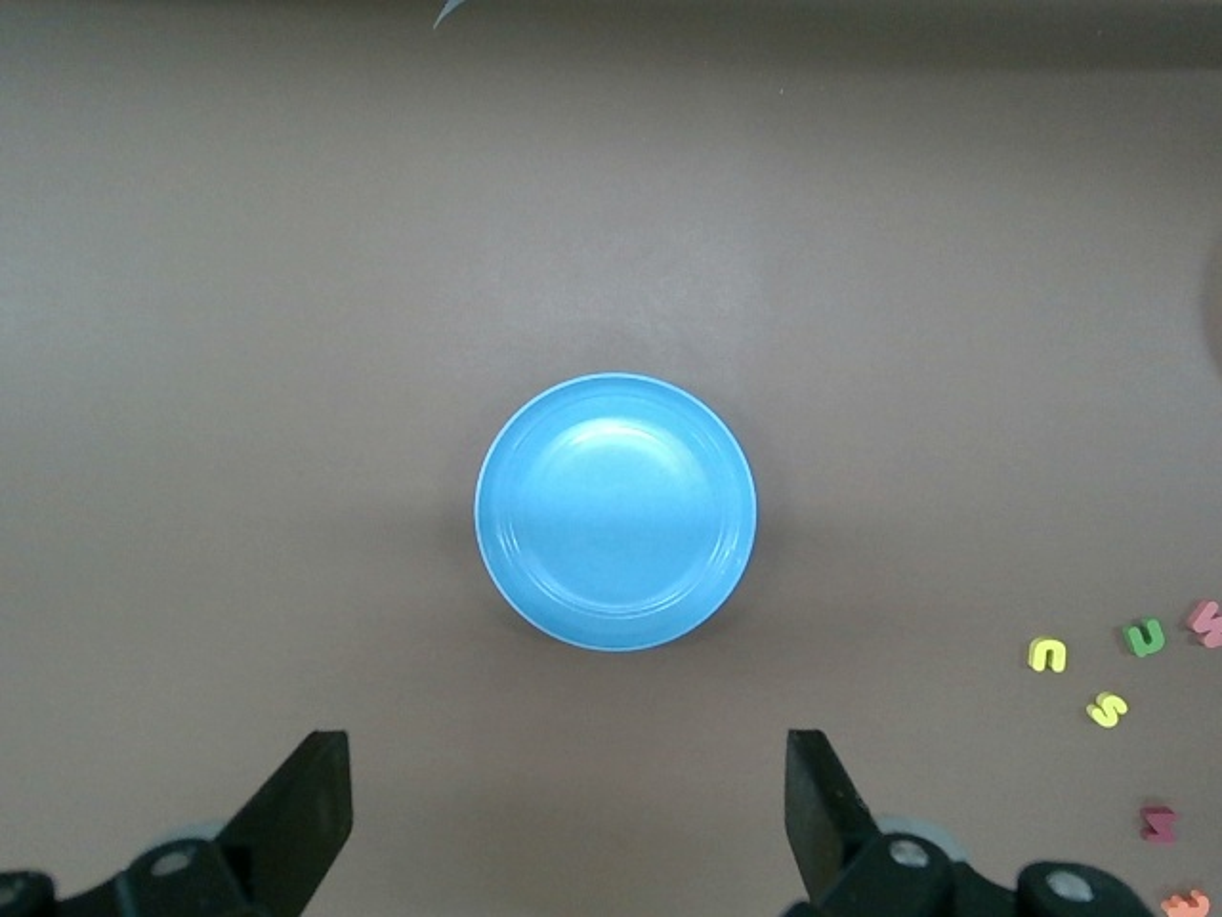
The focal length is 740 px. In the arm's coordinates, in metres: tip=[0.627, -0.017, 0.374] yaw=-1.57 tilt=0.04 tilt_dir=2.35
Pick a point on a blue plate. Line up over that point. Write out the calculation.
Blue plate: at (617, 491)
Going straight down, the gripper lands at: (619, 491)
Offset right in the picture ~ -0.002 m
Offset up in the picture ~ 0.000 m
Picture right, in the arm's axes = (cos(yaw), sin(yaw)) = (cos(-1.57), sin(-1.57)) = (0.001, -1.000)
Picture up, in the arm's axes = (-sin(yaw), cos(yaw)) = (1.000, 0.001)
Move = offset right * picture right + offset up * picture up = -0.002 * (0.001, -1.000) + 0.000 * (1.000, 0.001) = (0.000, 0.002) m
New position = tip + move = (0.627, -0.017) + (0.000, 0.002) = (0.627, -0.015) m
Length of the move = sqrt(0.000**2 + 0.002**2) = 0.002 m
Lined up before moving (within 0.02 m)? 0.002 < 0.02, so yes
